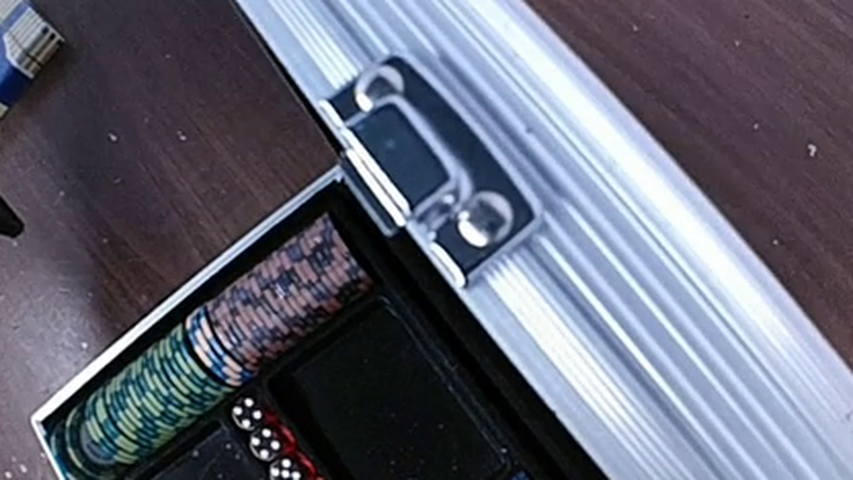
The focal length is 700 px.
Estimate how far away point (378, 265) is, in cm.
29.3
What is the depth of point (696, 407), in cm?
8.1
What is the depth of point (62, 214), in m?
0.34
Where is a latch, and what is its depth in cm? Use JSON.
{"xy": [425, 169], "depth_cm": 8.5}
